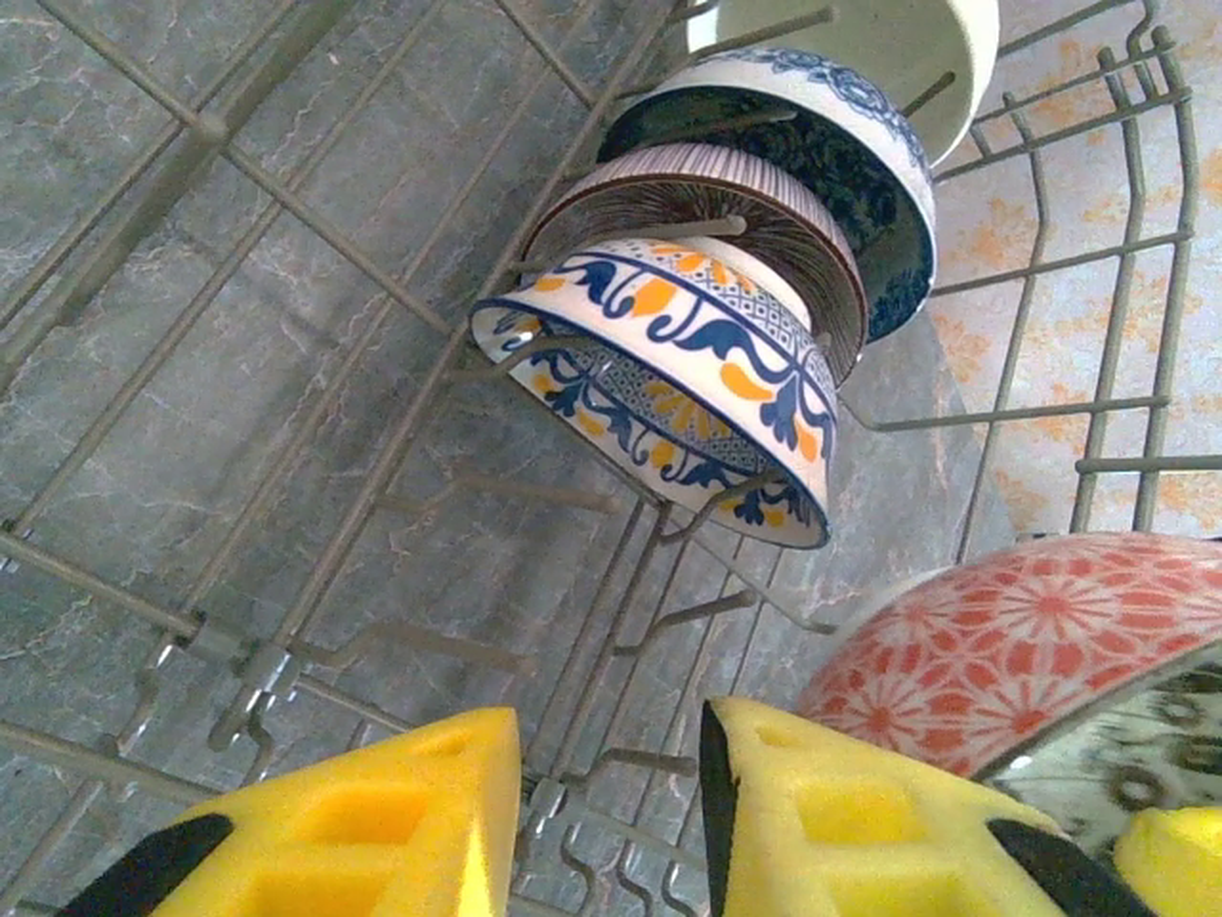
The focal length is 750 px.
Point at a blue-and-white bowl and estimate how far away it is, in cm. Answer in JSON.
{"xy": [804, 113], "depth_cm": 20.0}
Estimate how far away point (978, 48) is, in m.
0.247
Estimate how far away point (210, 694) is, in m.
0.216
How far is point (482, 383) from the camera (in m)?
0.275
